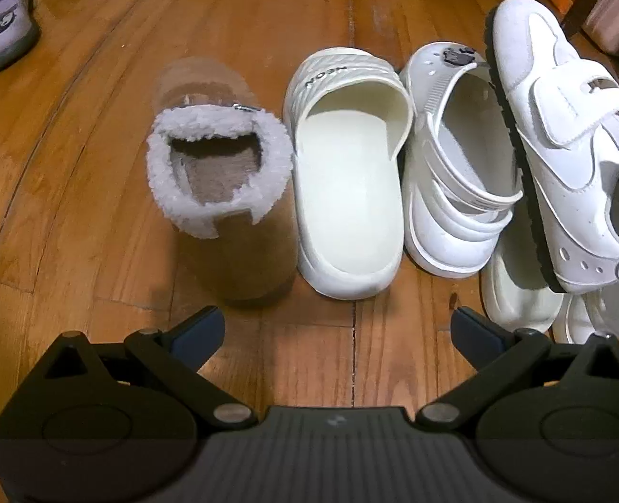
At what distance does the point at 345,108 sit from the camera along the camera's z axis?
0.302 m

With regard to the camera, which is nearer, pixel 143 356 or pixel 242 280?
pixel 143 356

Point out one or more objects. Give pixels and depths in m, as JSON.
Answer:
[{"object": "wooden floor", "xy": [236, 5], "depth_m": 0.413}, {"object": "white clog", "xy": [460, 181], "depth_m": 0.227}, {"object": "brown fleece-lined slipper", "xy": [222, 181], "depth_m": 0.204}, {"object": "sneaker", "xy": [579, 148], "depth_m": 0.174}, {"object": "cream ribbed slide sandal", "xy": [348, 181], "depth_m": 0.283}]

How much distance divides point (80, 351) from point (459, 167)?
0.273 metres

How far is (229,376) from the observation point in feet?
0.793

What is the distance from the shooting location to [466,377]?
0.850 ft

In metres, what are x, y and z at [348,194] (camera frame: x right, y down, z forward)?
(0.030, -0.045, 0.278)

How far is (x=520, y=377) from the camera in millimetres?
68

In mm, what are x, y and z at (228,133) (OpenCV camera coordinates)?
(-55, -79, 228)

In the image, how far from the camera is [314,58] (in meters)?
0.308

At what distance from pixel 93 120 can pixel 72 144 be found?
0.114 ft

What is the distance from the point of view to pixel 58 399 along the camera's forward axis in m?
0.059

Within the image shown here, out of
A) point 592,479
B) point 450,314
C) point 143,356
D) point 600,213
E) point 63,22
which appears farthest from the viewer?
point 63,22

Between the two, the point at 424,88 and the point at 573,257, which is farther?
the point at 424,88

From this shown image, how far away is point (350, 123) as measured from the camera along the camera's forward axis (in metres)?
0.309

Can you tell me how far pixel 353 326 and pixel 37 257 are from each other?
0.282 m

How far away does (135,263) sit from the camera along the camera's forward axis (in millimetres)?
264

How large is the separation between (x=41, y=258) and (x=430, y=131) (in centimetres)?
34.4
